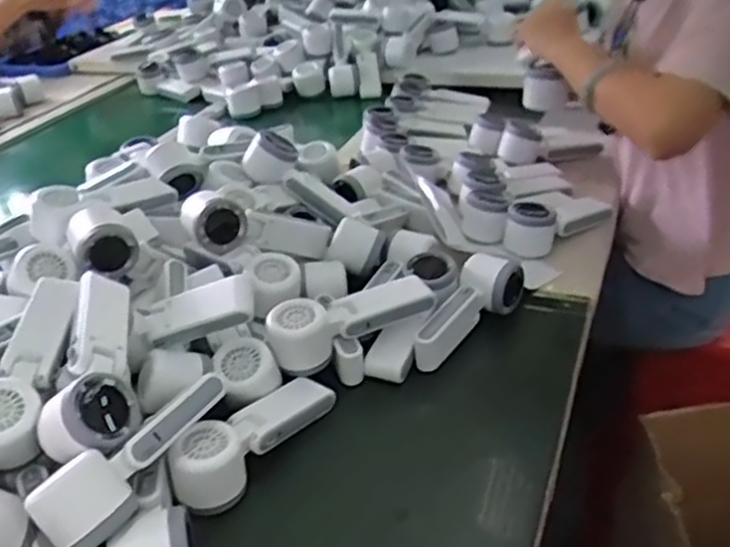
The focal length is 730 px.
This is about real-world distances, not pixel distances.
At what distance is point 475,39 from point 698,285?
779mm

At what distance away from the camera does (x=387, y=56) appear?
1.429 m

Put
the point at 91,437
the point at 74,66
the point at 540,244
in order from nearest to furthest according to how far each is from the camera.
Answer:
the point at 91,437 < the point at 540,244 < the point at 74,66

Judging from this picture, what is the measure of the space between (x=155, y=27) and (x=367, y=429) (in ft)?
4.668

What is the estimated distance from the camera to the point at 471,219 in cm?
90.8

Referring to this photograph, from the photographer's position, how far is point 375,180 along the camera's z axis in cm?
98.5

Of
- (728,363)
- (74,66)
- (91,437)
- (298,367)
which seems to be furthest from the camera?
(74,66)

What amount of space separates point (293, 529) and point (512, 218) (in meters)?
0.448

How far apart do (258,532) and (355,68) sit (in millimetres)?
995

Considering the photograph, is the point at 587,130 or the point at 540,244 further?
the point at 587,130

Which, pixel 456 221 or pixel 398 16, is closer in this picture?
pixel 456 221

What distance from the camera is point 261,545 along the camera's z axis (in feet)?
1.960

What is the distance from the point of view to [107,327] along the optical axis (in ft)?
1.950

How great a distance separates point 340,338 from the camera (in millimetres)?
692

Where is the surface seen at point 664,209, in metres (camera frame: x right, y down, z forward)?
(0.378, -0.081, 0.920)

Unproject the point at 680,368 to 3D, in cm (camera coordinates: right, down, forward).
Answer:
(47.5, 14.3, 109.8)

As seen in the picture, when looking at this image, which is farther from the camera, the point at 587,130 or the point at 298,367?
the point at 587,130

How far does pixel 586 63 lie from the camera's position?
80.9 cm

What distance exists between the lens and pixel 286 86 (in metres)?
1.434

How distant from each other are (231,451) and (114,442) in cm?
9.1

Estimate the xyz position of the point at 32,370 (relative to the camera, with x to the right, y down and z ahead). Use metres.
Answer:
(-0.266, 0.078, 0.585)

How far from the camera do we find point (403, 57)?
1429mm

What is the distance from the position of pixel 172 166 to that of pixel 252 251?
19.9 centimetres
